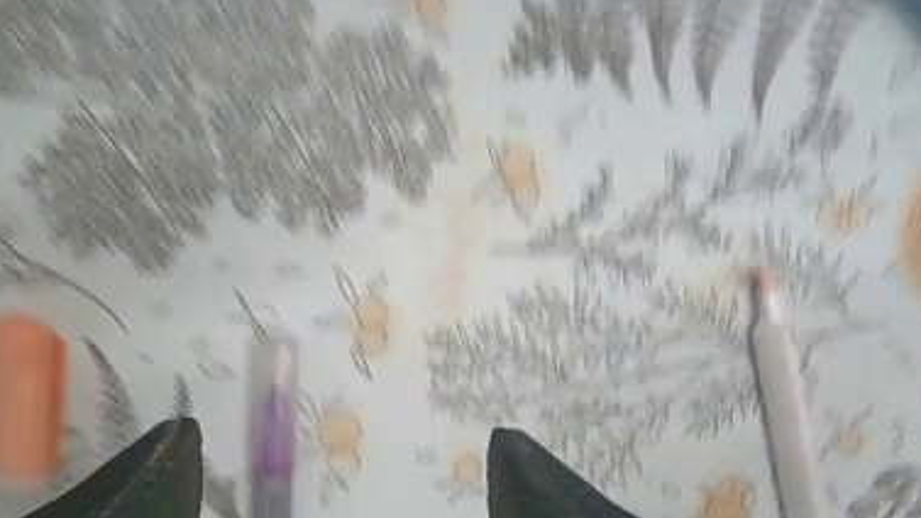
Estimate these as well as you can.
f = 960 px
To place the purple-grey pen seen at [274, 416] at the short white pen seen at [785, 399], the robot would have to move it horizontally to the right in the image.
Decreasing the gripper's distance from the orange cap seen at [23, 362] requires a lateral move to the left.
